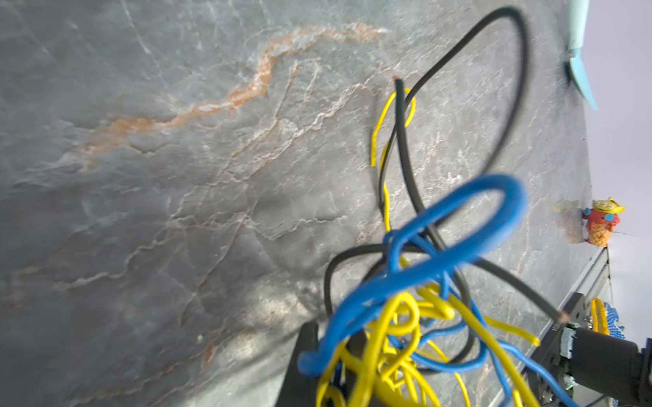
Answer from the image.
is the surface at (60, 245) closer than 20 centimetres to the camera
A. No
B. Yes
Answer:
B
